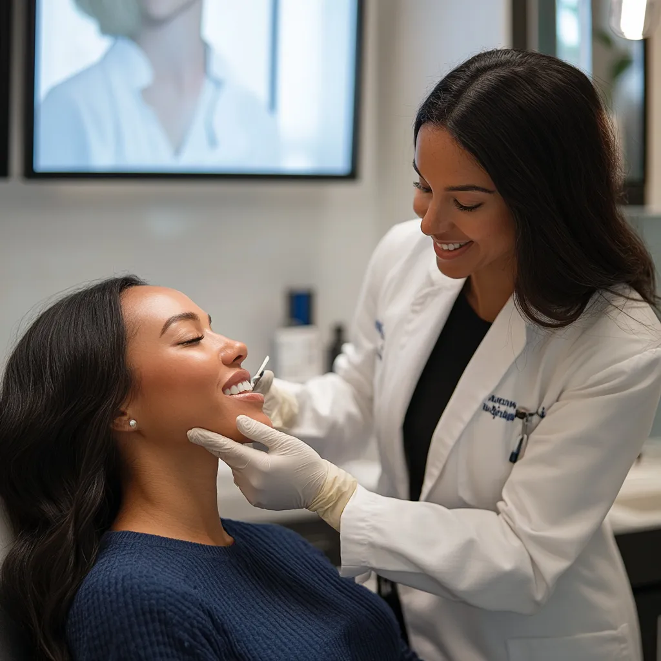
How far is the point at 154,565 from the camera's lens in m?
1.11

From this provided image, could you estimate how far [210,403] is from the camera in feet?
4.05

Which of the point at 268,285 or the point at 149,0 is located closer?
the point at 149,0

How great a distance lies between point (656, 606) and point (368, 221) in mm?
1320

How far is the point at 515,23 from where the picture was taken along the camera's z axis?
1.88 metres

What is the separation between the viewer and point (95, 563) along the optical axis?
1.13 meters

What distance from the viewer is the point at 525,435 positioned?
128 centimetres

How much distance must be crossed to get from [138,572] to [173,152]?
132 cm

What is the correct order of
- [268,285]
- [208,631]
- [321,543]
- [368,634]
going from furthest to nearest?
[268,285] → [321,543] → [368,634] → [208,631]

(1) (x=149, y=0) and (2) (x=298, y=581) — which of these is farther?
(1) (x=149, y=0)

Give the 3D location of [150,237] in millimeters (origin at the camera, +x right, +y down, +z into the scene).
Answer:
(-489, -254, 2248)

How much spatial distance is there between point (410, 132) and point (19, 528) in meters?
1.46

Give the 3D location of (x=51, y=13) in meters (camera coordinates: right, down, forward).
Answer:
(-0.65, -0.74, 1.93)

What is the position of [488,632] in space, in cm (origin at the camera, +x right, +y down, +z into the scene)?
(25, 49, 134)

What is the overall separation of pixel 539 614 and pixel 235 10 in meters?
1.60

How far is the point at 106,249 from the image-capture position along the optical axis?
2209 mm

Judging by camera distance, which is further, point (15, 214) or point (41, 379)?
point (15, 214)

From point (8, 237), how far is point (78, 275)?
20 centimetres

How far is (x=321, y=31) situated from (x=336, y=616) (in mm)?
1566

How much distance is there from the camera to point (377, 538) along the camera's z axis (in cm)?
120

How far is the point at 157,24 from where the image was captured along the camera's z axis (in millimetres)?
2025

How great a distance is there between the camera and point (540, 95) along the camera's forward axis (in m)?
1.12

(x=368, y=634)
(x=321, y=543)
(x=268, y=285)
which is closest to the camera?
(x=368, y=634)
